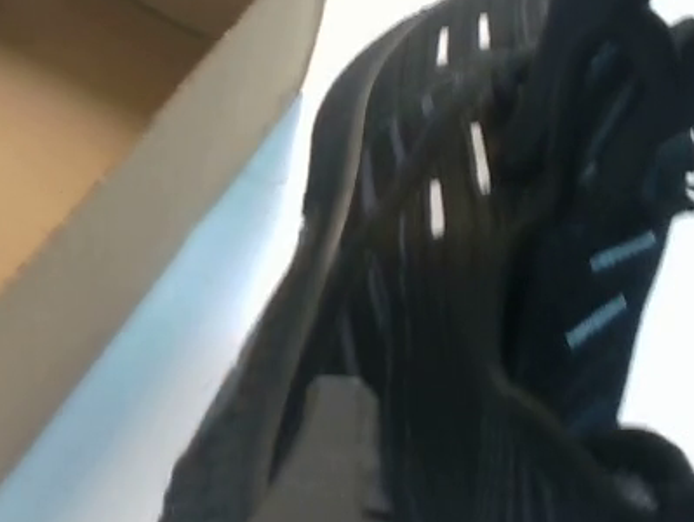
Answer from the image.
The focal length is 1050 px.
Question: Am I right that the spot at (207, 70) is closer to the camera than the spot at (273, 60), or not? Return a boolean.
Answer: true

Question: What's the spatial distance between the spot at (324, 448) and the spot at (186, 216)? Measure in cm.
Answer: 36.1 centimetres

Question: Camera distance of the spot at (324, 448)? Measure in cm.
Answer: 9.2 centimetres

